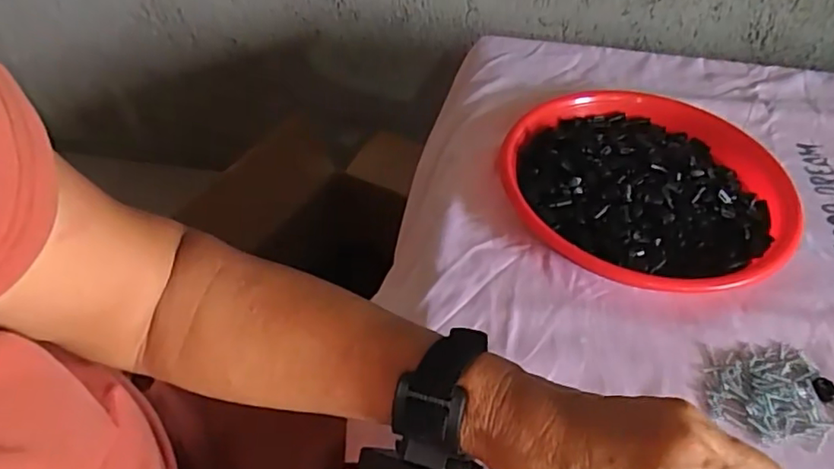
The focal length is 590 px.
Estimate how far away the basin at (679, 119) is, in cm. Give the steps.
Opposite edges: (501, 145), (800, 243)
Real span ≈ 28.6 cm
Apparent span = √((800 − 501)² + (243 − 145)²) = 315 px
Depth = focal length × real span / apparent span = 590 × 28.6 / 315 = 53.6 cm
